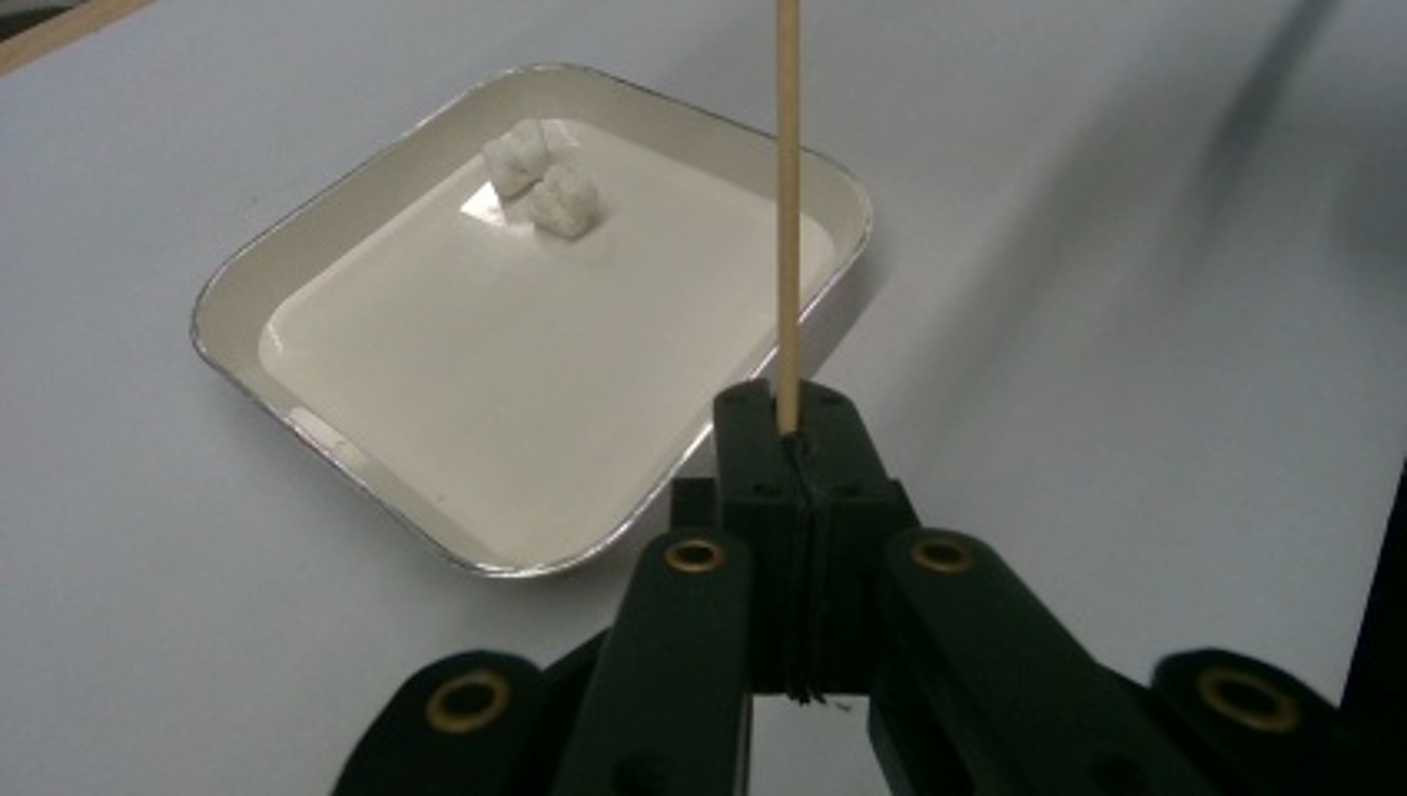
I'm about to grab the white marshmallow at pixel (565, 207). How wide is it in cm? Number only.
2.1

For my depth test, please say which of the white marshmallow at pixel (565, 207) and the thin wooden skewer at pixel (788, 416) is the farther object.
white marshmallow

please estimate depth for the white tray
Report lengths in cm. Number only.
20.0

